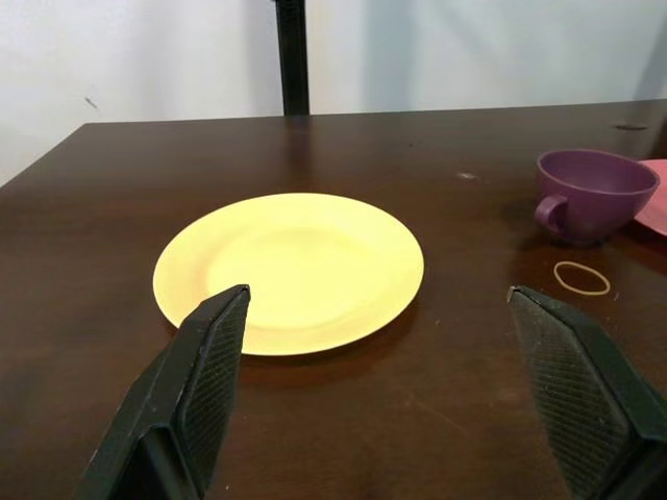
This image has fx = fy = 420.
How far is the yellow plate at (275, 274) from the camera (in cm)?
29.9
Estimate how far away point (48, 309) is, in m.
0.298
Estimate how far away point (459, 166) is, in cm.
48.8
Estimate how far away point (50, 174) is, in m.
0.498
